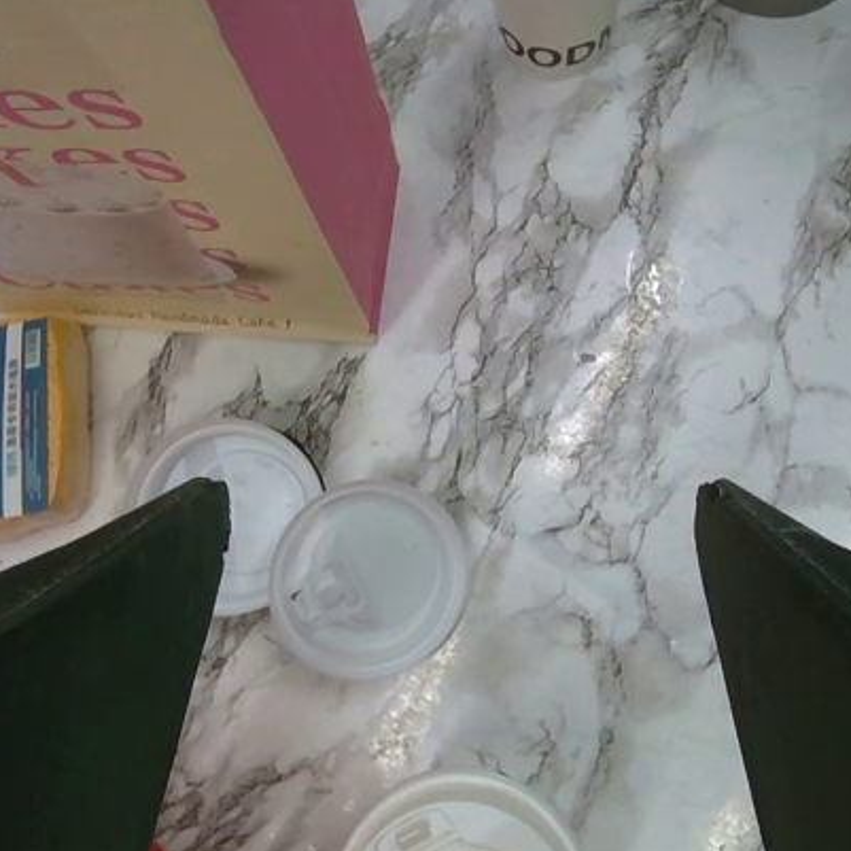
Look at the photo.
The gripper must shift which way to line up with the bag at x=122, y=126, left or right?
left
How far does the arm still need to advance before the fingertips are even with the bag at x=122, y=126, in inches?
5.9 inches
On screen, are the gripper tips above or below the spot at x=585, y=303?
below
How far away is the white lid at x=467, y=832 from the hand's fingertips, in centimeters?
17.2 centimeters
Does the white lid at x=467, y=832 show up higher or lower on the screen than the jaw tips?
lower
